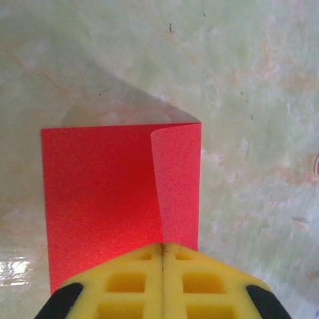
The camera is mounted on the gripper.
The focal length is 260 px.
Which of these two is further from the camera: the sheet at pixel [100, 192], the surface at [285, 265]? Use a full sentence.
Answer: Of the two, the sheet at pixel [100, 192] and the surface at [285, 265], the farther is the surface at [285, 265].
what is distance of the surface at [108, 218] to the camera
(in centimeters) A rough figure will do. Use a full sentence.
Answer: The camera sees the surface at [108, 218] at a depth of 12 cm.
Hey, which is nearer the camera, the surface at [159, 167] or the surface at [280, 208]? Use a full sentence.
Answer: Out of the surface at [159, 167] and the surface at [280, 208], closest to the camera is the surface at [159, 167].
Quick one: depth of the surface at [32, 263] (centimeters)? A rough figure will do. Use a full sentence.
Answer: The distance between the lens and the surface at [32, 263] is 11 cm.
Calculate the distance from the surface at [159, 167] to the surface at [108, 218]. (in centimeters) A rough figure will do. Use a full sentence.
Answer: The distance of the surface at [159, 167] from the surface at [108, 218] is about 4 cm.
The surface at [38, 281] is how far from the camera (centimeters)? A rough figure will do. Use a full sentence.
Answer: The estimated depth of the surface at [38, 281] from the camera is 11 cm.
